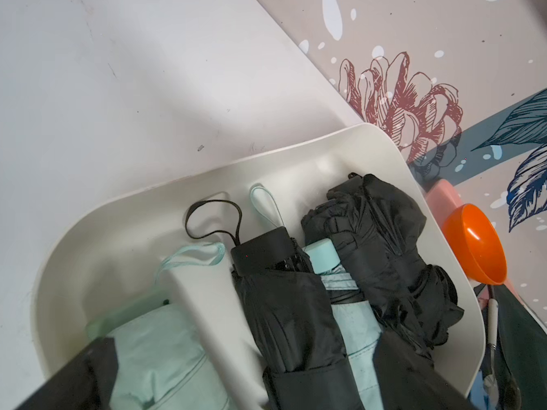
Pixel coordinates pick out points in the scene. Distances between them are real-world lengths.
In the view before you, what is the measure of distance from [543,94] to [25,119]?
2.049ft

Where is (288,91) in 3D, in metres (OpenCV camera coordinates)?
(0.020, -0.153, 0.389)

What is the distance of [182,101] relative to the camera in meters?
0.278

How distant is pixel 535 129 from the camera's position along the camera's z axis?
459 mm

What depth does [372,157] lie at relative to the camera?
0.355m

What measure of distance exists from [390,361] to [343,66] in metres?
0.482

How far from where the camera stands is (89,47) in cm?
23.6

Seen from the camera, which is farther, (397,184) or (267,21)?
(267,21)

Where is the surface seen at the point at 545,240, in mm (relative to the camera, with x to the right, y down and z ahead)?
(506, 61, 575)

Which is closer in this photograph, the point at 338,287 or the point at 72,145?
the point at 72,145

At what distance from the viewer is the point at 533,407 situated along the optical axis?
0.465 m

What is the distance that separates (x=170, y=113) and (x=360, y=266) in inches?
9.21

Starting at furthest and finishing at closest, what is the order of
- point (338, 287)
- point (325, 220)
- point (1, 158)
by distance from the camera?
point (325, 220)
point (338, 287)
point (1, 158)

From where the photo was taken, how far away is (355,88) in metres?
0.499

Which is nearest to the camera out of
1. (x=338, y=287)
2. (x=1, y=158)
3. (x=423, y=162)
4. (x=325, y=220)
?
(x=1, y=158)

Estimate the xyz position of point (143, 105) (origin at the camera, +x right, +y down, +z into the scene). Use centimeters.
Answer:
(-12.7, -9.0, 25.0)

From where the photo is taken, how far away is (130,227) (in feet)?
0.672

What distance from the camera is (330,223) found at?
28.2 centimetres

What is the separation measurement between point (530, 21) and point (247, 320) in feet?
1.606

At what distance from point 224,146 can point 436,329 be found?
0.942ft

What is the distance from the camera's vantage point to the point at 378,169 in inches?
14.04

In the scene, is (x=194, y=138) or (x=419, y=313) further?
(x=419, y=313)

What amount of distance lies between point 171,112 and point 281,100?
16.3 centimetres
